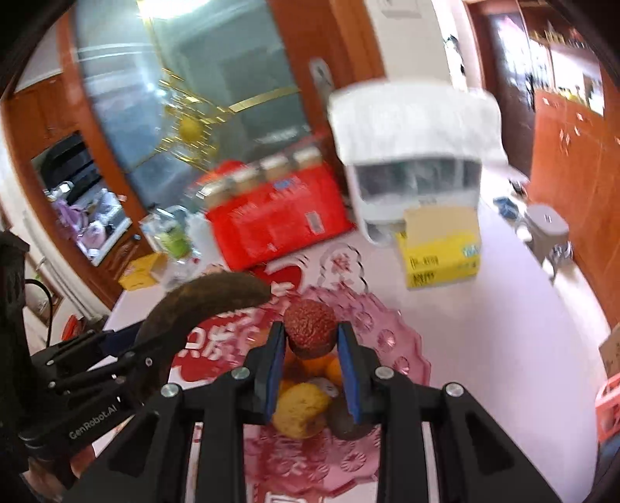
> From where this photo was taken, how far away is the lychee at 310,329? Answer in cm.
Approx. 11.1 centimetres
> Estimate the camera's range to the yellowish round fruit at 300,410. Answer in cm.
Approx. 22.0 centimetres
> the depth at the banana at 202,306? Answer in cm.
Approx. 15.1 centimetres
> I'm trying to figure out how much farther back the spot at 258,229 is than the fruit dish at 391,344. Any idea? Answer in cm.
Approx. 19.8 centimetres
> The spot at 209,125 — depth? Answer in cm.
Approx. 47.9 centimetres
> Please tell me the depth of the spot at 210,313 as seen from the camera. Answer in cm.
Approx. 15.8 centimetres
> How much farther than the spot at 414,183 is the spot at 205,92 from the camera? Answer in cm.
Approx. 6.1 centimetres
